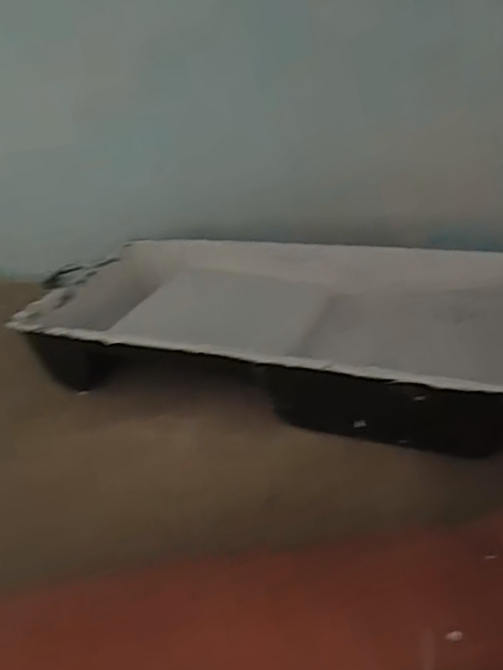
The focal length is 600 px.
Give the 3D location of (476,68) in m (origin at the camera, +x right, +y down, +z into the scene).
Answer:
(0.182, -0.215, 0.491)

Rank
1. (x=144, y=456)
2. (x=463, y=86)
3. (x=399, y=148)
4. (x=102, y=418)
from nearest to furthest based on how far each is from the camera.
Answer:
(x=144, y=456) < (x=102, y=418) < (x=463, y=86) < (x=399, y=148)

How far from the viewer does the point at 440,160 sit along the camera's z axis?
532 mm

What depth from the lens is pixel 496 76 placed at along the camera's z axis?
0.480 metres

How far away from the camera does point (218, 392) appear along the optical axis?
395 millimetres

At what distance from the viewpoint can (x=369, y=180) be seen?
0.577m

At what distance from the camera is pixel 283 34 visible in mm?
576

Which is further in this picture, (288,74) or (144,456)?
(288,74)

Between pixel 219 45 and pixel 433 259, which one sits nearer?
pixel 433 259

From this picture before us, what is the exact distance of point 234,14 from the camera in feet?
1.895

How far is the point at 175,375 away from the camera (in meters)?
0.426

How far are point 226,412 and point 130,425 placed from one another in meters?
0.063

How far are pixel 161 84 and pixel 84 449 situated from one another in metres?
0.397

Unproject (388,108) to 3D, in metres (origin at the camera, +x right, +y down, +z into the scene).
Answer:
(0.125, -0.205, 0.552)

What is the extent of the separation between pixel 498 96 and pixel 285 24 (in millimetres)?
212

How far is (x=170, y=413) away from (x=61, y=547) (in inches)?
4.79

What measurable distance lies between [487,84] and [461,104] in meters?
0.026

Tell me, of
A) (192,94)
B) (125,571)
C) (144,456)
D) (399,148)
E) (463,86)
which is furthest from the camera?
(192,94)

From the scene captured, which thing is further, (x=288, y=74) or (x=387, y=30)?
(x=288, y=74)

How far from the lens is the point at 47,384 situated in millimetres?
440

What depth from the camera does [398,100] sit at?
0.545 meters

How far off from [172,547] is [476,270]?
262mm

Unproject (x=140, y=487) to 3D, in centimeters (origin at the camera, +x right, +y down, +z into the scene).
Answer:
(-6.0, 8.3, 32.4)
